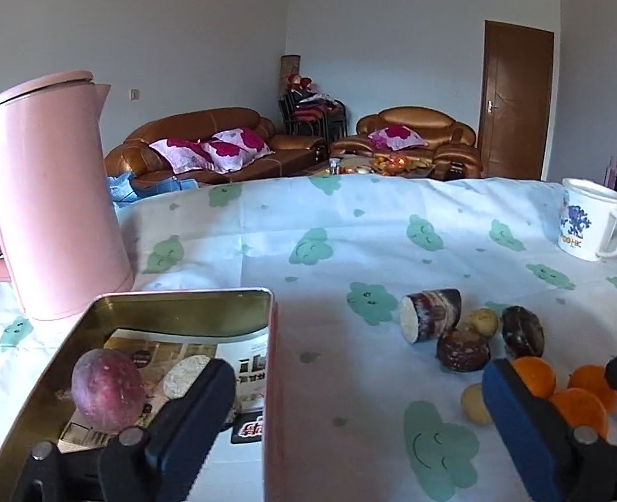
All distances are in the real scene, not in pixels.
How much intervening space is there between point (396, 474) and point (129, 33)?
3.190 m

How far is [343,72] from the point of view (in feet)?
13.463

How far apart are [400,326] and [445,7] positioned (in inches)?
179.05

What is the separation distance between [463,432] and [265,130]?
3.834 metres

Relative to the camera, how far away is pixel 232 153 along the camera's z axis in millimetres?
2684

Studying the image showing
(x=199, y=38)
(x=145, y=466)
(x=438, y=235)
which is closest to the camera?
(x=145, y=466)

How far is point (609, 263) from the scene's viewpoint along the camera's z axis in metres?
0.353

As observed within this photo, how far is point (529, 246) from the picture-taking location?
409 millimetres

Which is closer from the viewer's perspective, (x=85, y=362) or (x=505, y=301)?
(x=85, y=362)

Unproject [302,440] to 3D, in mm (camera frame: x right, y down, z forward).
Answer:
(-6, 107, 180)

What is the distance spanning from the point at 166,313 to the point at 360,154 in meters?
3.340

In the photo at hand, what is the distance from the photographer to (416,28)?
353.3 cm

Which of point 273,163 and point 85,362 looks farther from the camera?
point 273,163

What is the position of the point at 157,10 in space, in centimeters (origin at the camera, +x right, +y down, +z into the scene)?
(-141.0, -210.1, 234.7)

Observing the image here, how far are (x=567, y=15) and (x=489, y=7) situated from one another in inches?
38.33

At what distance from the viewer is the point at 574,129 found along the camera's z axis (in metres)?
2.696

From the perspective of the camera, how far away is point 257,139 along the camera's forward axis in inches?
125.43

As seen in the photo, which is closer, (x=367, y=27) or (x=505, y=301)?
(x=505, y=301)

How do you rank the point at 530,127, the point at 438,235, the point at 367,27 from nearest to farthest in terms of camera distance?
1. the point at 438,235
2. the point at 530,127
3. the point at 367,27

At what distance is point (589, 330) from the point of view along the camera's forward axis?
0.237 m

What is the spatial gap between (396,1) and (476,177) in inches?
99.74

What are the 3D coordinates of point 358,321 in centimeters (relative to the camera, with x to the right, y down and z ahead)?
(4.0, 5.7, 28.2)

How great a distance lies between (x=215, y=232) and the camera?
413mm
